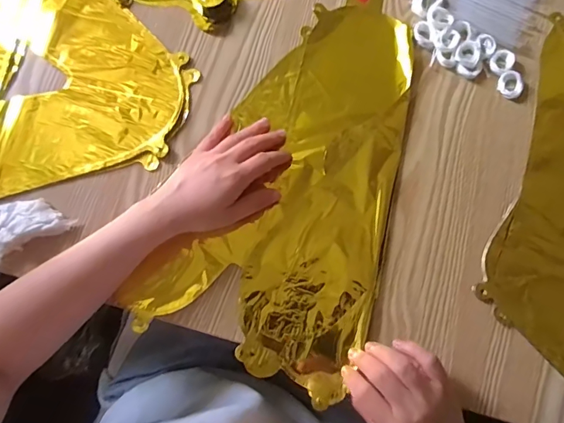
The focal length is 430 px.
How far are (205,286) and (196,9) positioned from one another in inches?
12.17

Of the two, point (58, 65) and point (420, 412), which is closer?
point (420, 412)

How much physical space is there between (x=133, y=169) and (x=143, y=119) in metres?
0.054

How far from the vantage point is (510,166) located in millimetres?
445

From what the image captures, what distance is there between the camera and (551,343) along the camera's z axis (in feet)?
1.337

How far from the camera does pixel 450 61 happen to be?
46.6 centimetres

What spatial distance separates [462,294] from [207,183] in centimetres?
27.1

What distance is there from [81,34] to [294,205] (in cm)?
31.2

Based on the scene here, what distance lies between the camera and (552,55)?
1.536ft

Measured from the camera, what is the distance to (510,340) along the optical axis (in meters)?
0.411

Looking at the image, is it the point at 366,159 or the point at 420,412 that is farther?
the point at 366,159

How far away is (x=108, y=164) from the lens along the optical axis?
1.481 ft

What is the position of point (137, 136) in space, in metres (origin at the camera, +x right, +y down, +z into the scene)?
(-0.151, -0.079, 0.455)

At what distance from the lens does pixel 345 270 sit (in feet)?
1.378

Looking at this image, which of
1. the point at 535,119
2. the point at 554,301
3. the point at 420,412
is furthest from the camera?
the point at 535,119

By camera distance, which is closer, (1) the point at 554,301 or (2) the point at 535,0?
(1) the point at 554,301

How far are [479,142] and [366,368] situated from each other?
0.266 m

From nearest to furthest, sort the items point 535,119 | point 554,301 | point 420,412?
1. point 420,412
2. point 554,301
3. point 535,119

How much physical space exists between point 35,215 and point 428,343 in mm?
406

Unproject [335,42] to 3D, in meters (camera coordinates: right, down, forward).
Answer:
(0.060, -0.189, 0.475)

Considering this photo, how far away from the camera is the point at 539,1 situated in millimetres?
484

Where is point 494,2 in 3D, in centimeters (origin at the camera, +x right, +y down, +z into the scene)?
(24.5, -24.1, 48.5)

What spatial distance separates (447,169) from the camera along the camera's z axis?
0.447 m
